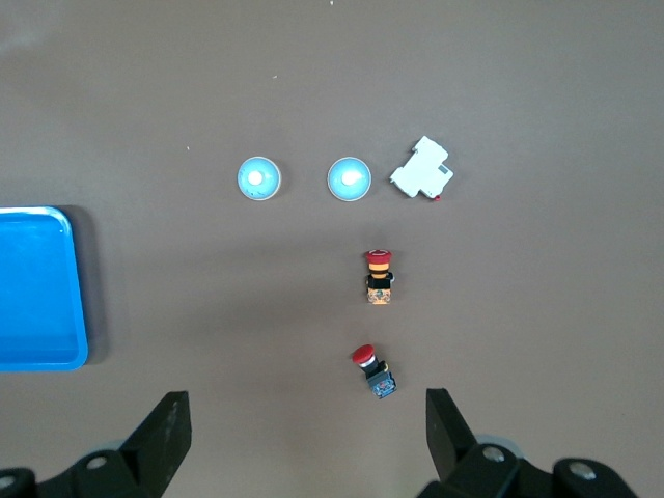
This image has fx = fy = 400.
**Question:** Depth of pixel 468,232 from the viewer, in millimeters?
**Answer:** Looks like 597 mm.

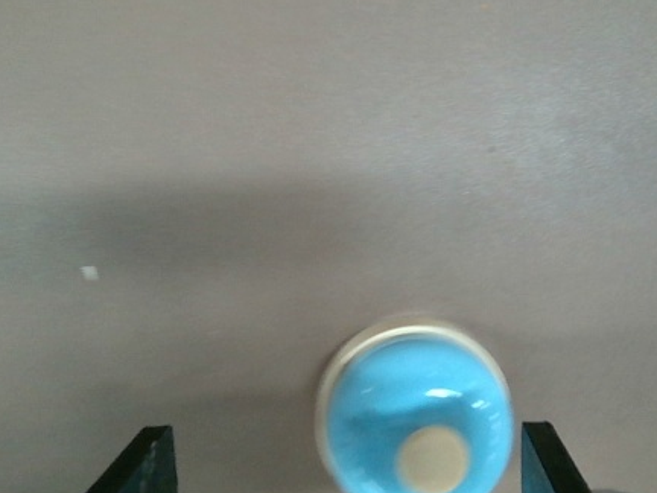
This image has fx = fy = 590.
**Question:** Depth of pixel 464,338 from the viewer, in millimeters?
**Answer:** Looks like 199 mm.

